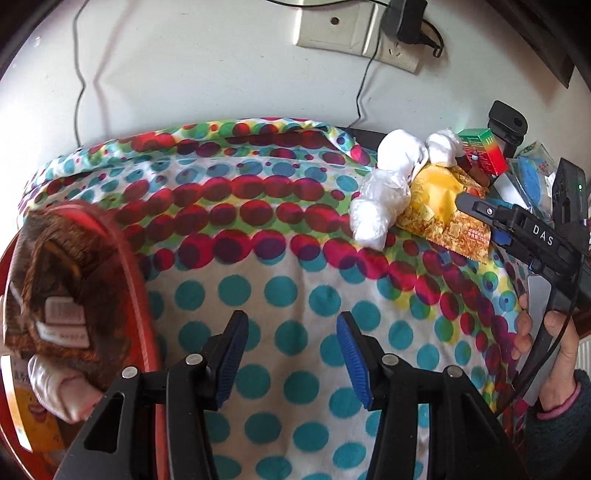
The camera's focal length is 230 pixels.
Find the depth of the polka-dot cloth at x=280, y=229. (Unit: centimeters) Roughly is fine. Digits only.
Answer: 19
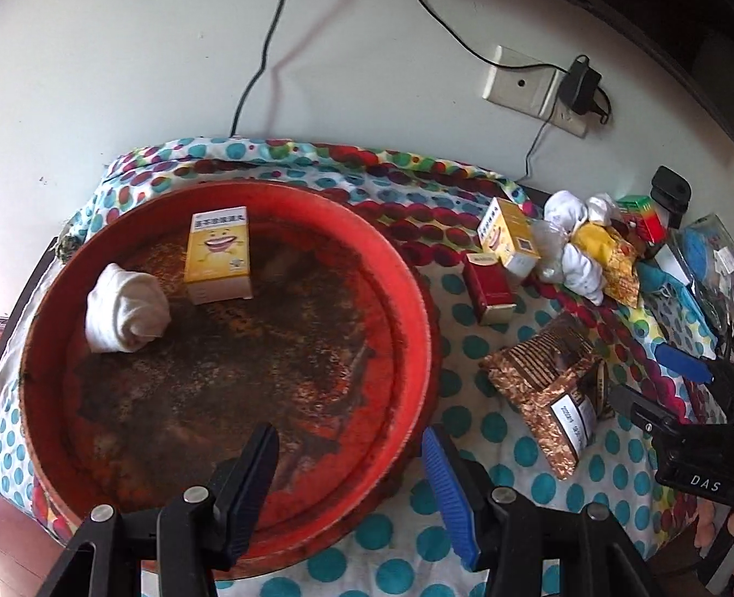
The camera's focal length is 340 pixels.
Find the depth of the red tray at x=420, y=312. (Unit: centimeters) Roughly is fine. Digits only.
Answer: 24
